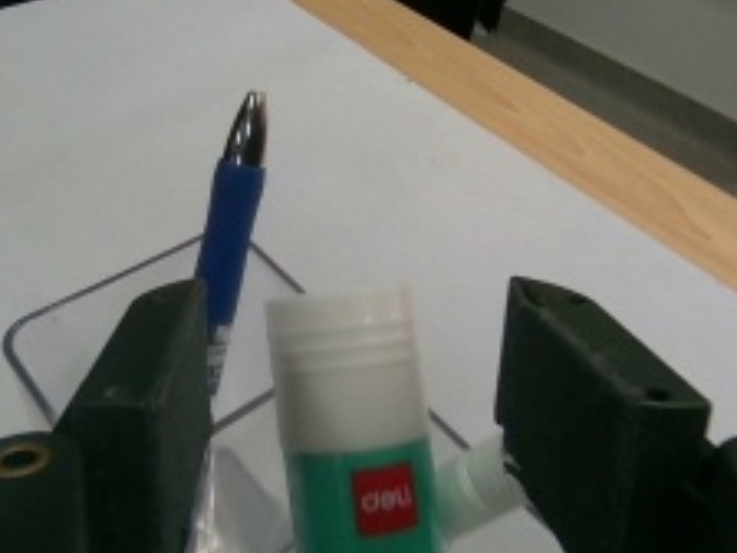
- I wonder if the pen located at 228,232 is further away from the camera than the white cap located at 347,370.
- yes
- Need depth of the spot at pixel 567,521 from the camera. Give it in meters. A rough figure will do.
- Around 0.08 m.
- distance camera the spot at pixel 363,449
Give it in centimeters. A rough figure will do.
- Depth: 11 cm.
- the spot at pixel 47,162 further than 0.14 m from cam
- yes
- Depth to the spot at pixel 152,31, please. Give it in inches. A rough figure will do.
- I'd estimate 17 in.
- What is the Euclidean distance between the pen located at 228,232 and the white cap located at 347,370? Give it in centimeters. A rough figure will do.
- Around 7 cm.
